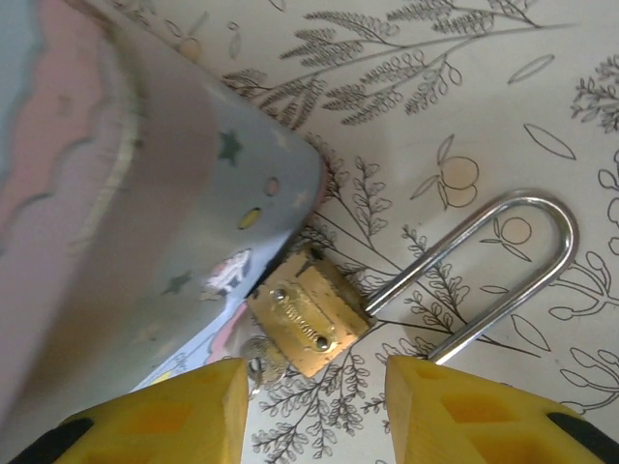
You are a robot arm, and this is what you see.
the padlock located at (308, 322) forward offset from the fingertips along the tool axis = 0.014 meters
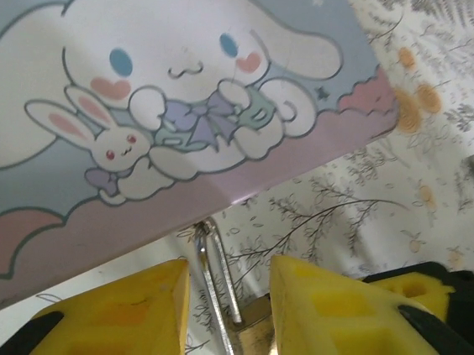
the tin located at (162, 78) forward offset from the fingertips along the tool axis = 0.020 meters
